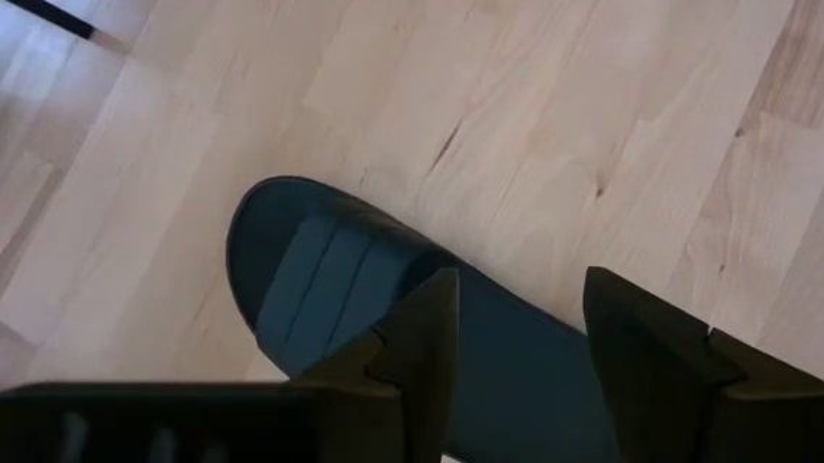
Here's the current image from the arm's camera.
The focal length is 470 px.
Query: From where this photo was taken, how far away is the black slide located at (335,275)? Answer in a sentence.
Result: In this image, the depth of the black slide located at (335,275) is roughly 20.8 centimetres.
Query: Sighting down the gripper, is the black slide located at (335,275) within 4.7 centimetres of that line? Answer yes or no.
Result: No
